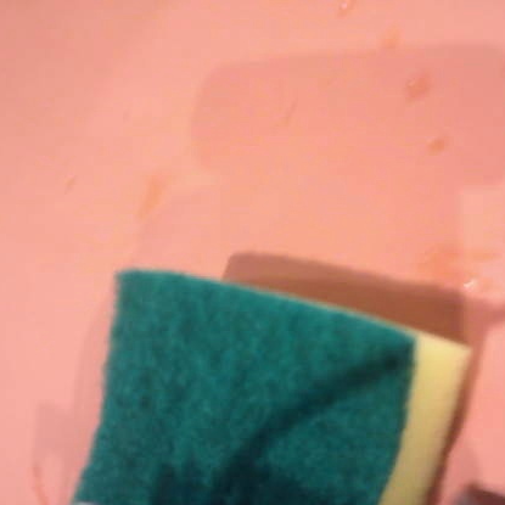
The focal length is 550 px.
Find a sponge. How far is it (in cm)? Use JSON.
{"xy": [271, 435], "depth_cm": 9.3}
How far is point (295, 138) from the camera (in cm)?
13.4
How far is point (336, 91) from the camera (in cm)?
13.0
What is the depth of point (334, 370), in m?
0.089
